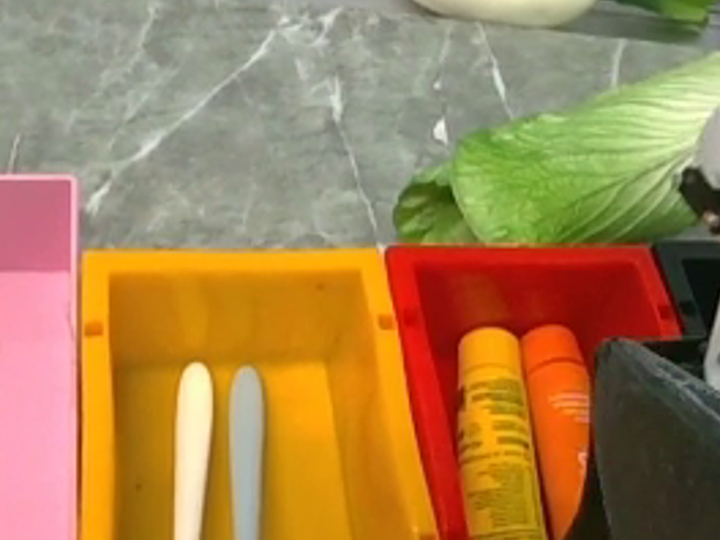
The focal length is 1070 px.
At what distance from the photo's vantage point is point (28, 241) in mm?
459

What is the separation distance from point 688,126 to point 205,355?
0.26 metres

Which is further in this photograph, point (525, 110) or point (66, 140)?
point (525, 110)

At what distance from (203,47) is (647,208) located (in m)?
0.25

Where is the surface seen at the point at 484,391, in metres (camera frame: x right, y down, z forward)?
(0.053, 0.052, 0.465)

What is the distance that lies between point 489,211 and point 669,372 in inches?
13.46

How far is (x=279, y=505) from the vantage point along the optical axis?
445 millimetres

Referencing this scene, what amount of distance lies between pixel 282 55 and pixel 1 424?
260 mm

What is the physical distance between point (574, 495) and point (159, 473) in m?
0.17

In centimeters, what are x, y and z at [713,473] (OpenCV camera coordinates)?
(3.4, 1.9, 10.4)

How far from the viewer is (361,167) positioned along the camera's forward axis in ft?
1.84

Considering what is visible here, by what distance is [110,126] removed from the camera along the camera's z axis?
1.770ft

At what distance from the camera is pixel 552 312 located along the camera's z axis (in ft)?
1.58

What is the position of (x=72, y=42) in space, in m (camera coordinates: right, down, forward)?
(-0.155, -0.123, 0.566)

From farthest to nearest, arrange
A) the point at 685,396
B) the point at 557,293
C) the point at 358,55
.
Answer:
the point at 358,55 → the point at 557,293 → the point at 685,396

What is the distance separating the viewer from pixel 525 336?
0.49 m

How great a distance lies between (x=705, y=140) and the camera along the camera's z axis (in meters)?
0.33

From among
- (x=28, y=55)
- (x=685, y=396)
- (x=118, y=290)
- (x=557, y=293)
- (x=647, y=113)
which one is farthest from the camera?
(x=28, y=55)

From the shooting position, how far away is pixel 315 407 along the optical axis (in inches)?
18.59

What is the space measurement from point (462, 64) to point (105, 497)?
0.36 m

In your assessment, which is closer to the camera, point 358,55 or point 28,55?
point 28,55

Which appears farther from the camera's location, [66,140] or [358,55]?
[358,55]

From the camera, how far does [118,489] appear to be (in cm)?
43.3
